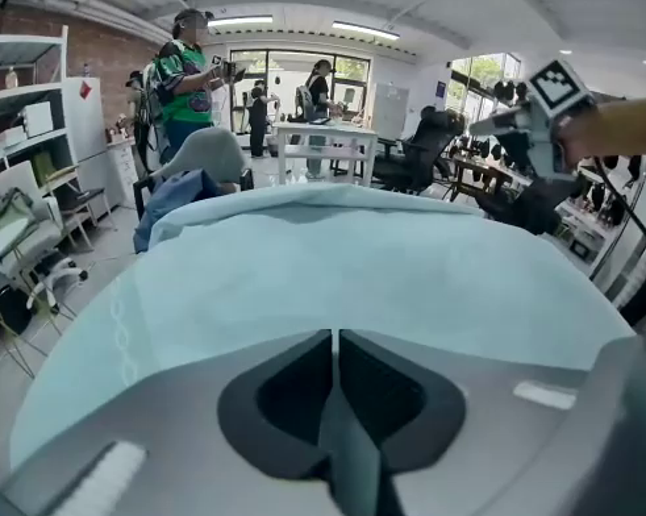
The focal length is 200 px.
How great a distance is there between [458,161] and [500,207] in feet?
2.706

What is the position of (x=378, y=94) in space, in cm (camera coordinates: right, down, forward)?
(134.0, -409.9, 388.8)

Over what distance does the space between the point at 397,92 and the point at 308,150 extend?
14.688 ft

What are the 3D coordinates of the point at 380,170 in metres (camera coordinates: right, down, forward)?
(0.521, -0.792, 1.641)

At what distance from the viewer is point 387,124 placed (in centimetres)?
436.3

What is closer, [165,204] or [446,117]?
[165,204]

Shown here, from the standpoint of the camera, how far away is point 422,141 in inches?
64.34

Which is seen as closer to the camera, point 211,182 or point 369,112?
point 211,182

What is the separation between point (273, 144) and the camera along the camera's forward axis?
13.435 feet

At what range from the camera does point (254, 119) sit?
3491 millimetres

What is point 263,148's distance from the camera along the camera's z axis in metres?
4.241

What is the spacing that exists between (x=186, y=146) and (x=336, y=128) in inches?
39.97

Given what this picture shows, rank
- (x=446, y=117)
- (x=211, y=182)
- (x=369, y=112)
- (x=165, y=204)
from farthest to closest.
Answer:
(x=369, y=112) → (x=446, y=117) → (x=211, y=182) → (x=165, y=204)

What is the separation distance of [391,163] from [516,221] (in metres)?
1.288

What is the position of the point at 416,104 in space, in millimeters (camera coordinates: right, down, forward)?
(2556, -4230, 4197)

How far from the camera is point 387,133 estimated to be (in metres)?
4.512

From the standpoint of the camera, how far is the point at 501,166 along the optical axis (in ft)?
6.144

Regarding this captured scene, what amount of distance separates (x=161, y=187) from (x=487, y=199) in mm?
2056

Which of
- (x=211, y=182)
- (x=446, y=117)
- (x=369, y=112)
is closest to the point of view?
(x=211, y=182)

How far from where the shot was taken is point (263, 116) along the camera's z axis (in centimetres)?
349.9

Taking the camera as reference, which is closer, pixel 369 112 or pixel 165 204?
pixel 165 204

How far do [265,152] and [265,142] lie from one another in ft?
0.772

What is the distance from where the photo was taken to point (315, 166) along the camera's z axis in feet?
9.016
